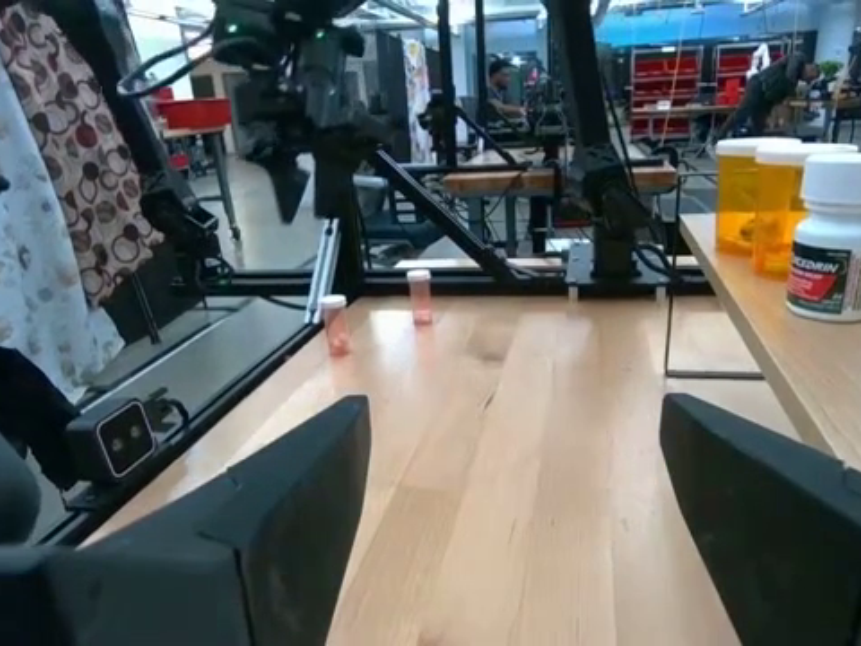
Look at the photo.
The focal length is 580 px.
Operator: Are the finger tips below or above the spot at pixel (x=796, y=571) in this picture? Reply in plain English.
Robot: In the picture, the finger tips are above the spot at pixel (x=796, y=571).
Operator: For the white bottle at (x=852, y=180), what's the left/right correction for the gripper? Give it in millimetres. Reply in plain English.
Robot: It's 137 mm right.
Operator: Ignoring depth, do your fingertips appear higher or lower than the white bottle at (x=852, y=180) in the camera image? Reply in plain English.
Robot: The fingertips are lower in the camera image.
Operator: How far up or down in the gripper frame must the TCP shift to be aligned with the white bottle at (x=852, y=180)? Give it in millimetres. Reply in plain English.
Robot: Move the gripper 29 mm up.
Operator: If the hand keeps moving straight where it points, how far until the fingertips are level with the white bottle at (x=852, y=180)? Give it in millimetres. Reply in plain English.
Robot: The white bottle at (x=852, y=180): 138 mm.
